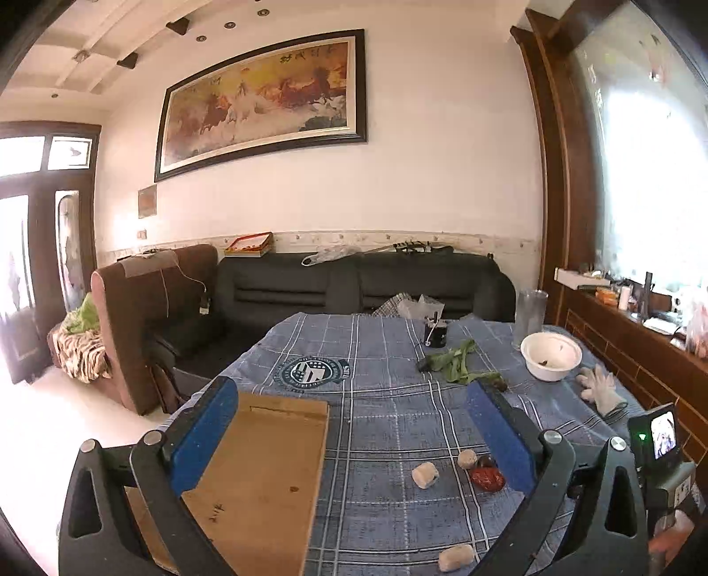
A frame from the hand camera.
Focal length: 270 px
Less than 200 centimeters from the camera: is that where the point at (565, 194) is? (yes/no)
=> Yes.
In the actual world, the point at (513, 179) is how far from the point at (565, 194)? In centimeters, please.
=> 45.4
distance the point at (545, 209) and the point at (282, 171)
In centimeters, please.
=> 162.6
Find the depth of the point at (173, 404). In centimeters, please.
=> 121.8
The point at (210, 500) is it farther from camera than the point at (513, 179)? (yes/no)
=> No.
